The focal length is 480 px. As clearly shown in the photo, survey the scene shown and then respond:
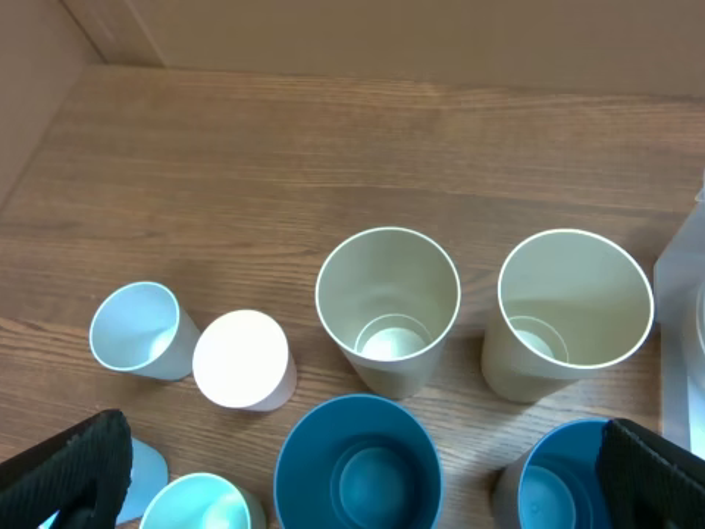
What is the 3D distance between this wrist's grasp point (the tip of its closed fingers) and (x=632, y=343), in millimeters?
234

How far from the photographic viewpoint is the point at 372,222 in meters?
0.515

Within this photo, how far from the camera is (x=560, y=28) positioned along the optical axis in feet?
1.631

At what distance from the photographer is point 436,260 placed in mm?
316

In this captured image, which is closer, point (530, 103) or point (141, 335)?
point (141, 335)

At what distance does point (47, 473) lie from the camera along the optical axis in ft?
0.238

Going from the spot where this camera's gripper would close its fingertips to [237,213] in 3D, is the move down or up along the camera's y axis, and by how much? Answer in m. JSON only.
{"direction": "up", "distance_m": 0.091}

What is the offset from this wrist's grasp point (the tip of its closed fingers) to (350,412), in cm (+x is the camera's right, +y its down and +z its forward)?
(-0.4, 5.7, 20.0)

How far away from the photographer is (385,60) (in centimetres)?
58.3

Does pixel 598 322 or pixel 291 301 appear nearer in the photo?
pixel 598 322

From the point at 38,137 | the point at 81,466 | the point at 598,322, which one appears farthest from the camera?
the point at 38,137

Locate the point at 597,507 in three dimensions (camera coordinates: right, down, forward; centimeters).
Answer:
(17.8, 17.7, 33.8)

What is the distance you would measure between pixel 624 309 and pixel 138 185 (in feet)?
1.723

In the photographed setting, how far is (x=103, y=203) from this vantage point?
0.570 metres

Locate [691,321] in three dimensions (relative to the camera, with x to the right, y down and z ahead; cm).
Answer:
(27.6, 4.6, 37.6)

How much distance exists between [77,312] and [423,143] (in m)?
0.421

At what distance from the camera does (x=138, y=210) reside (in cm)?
55.9

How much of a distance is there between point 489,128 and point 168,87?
0.426 metres

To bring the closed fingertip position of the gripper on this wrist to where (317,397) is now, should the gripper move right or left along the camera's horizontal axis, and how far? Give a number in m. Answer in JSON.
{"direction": "left", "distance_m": 0.034}

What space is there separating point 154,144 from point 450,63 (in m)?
0.376

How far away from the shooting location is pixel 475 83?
585 millimetres

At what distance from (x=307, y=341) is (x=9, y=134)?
0.452 meters

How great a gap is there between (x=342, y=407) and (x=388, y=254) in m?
0.111

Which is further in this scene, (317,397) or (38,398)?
(38,398)

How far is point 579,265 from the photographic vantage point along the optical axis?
0.315 meters

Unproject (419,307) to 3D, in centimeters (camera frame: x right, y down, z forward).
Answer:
(5.9, 3.8, 41.5)

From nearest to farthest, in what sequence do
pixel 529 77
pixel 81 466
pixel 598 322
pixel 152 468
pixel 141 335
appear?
pixel 81 466 < pixel 598 322 < pixel 152 468 < pixel 141 335 < pixel 529 77
